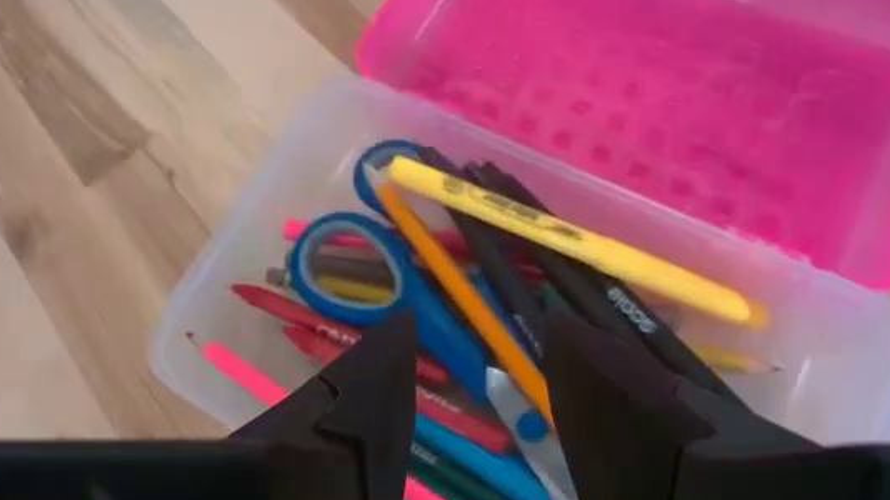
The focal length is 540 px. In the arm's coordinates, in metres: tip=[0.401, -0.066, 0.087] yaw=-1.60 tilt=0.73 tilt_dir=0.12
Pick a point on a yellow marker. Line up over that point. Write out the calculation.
Yellow marker: at (564, 234)
Going straight down, the gripper lands at: (492, 375)
Error right in the image ≈ 0.026 m
Error up in the image ≈ 0.042 m
Image right, in the arm's axes = (cos(yaw), sin(yaw)) = (cos(-1.60), sin(-1.60)) = (-0.029, -1.000)
Image up, in the arm's axes = (-sin(yaw), cos(yaw)) = (1.000, -0.029)
Move = error right * image right + error up * image up = 0.026 * (-0.029, -1.000) + 0.042 * (1.000, -0.029) = (0.041, -0.027) m
New position = tip + move = (0.401, -0.066) + (0.041, -0.027) = (0.442, -0.093) m
Length of the move = sqrt(0.041^2 + (-0.027)^2) = 0.049 m
Lined up before moving (within 0.02 m)? 0.049 >= 0.02, so no
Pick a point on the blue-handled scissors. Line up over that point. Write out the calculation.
Blue-handled scissors: at (345, 250)
Going straight down, the gripper lands at: (492, 375)
Error right in the image ≈ -0.054 m
Error up in the image ≈ 0.048 m
Image right, in the arm's axes = (cos(yaw), sin(yaw)) = (cos(-1.60), sin(-1.60)) = (-0.029, -1.000)
Image up, in the arm's axes = (-sin(yaw), cos(yaw)) = (1.000, -0.029)
Move = error right * image right + error up * image up = -0.054 * (-0.029, -1.000) + 0.048 * (1.000, -0.029) = (0.050, 0.053) m
New position = tip + move = (0.401, -0.066) + (0.050, 0.053) = (0.451, -0.013) m
Length of the move = sqrt(0.050^2 + 0.053^2) = 0.073 m
Lined up before moving (within 0.02 m)? 0.073 >= 0.02, so no
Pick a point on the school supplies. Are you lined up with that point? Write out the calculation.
School supplies: at (472, 299)
Going straight down, the gripper lands at: (492, 375)
Error right in the image ≈ -0.006 m
Error up in the image ≈ 0.024 m
Image right, in the arm's axes = (cos(yaw), sin(yaw)) = (cos(-1.60), sin(-1.60)) = (-0.029, -1.000)
Image up, in the arm's axes = (-sin(yaw), cos(yaw)) = (1.000, -0.029)
Move = error right * image right + error up * image up = -0.006 * (-0.029, -1.000) + 0.024 * (1.000, -0.029) = (0.024, 0.005) m
New position = tip + move = (0.401, -0.066) + (0.024, 0.005) = (0.425, -0.061) m
Length of the move = sqrt(0.024^2 + 0.005^2) = 0.025 m
Lined up (within 0.02 m)? 0.025 >= 0.02, so no
